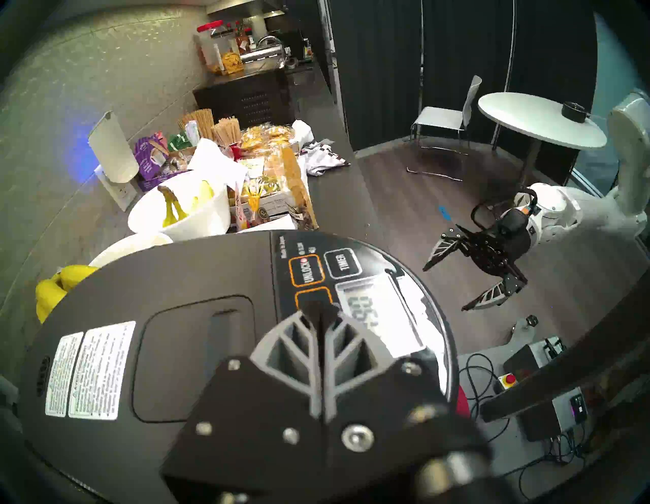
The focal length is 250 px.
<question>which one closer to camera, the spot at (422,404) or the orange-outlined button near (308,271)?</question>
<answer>I'd say the spot at (422,404).</answer>
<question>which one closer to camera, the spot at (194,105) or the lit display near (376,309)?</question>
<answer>I'd say the lit display near (376,309).</answer>
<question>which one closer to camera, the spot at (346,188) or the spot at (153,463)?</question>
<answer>I'd say the spot at (153,463).</answer>
